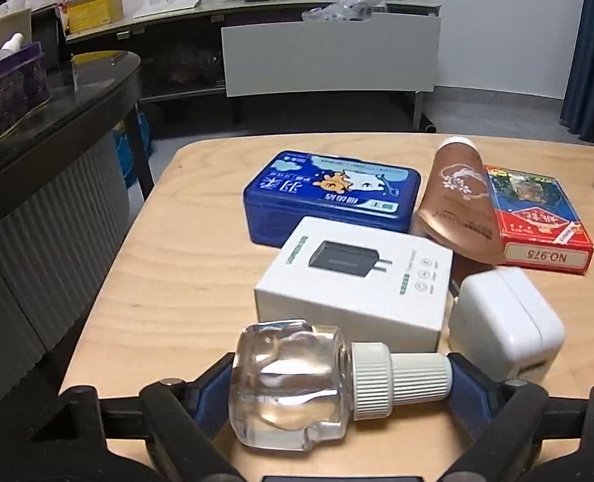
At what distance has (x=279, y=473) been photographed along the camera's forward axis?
128mm

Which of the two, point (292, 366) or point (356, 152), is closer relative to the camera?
point (292, 366)

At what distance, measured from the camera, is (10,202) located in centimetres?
23.5

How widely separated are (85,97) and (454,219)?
1.087 feet

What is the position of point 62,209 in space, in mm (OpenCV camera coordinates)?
(-236, -34, 366)

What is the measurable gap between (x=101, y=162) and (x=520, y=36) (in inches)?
65.85

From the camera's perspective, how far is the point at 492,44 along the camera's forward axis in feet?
4.74

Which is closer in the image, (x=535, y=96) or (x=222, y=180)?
(x=222, y=180)

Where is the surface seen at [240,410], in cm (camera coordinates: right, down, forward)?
(-1.8, 5.2, 11.9)

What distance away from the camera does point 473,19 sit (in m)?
1.39

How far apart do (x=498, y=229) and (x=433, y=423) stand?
11.1 cm

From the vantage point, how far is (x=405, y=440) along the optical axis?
0.13m

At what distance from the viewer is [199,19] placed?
1119mm

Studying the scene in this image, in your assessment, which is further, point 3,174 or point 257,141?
point 257,141

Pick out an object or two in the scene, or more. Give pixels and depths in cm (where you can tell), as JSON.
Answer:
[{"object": "white charger cube", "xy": [507, 321], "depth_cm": 12.1}, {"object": "red card box", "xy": [537, 225], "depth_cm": 20.3}, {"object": "wooden table", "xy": [169, 277], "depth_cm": 21.5}, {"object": "blue tin", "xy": [332, 197], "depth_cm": 20.7}, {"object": "white adapter box", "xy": [357, 277], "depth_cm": 16.5}, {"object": "clear glass bottle", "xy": [285, 388]}]

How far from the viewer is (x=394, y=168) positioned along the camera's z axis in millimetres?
230

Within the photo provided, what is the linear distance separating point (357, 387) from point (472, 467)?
0.209ft

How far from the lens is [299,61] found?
3.524 ft
